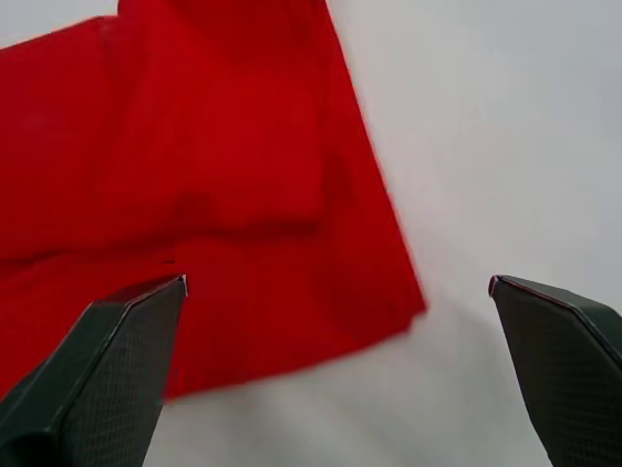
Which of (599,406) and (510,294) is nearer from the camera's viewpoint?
(599,406)

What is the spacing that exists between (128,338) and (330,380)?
0.074m

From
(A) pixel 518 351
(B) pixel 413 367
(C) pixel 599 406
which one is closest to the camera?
(C) pixel 599 406

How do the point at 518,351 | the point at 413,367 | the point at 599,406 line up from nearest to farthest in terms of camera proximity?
1. the point at 599,406
2. the point at 518,351
3. the point at 413,367

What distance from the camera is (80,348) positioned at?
0.205 ft

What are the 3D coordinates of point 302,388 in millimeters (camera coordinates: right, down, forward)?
(-2, 47, 129)

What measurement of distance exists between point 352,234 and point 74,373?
0.092m

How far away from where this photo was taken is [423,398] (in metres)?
0.120

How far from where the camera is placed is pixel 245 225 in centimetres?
13.6

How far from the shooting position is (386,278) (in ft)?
0.429

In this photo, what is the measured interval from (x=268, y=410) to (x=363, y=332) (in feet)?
0.121

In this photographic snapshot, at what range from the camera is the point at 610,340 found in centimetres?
6.3

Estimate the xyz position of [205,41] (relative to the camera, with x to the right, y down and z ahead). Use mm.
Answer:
(-39, -70, 159)

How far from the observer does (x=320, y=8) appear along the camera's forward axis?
0.542 ft

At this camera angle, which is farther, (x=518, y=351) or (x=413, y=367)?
(x=413, y=367)

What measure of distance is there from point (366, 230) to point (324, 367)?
0.144ft

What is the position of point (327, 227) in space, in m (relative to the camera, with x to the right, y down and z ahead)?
(0.005, -0.002, 0.136)

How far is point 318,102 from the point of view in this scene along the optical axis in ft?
0.527

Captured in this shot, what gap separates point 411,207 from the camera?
13.8 centimetres

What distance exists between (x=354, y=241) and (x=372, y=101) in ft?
0.180

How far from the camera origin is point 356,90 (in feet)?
0.521
